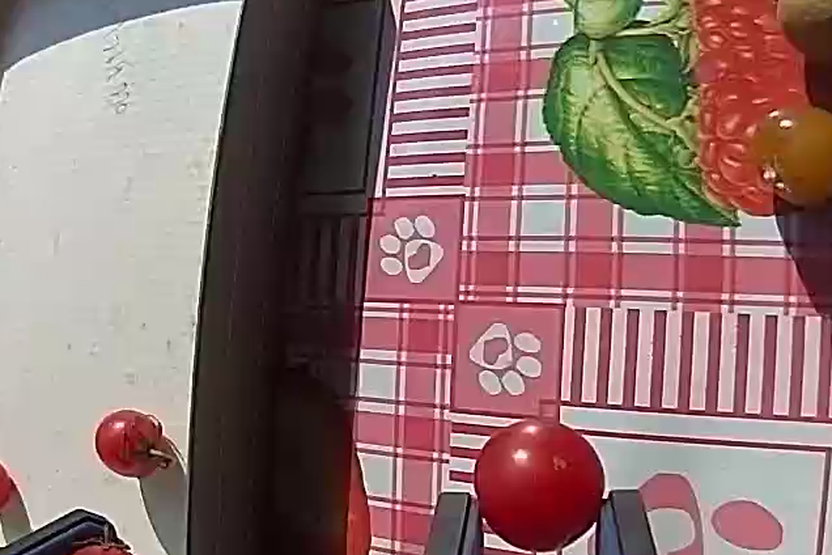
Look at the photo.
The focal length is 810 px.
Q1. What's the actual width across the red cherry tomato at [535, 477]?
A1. approx. 2.0 cm

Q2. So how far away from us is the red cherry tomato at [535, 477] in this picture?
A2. approx. 11.7 cm

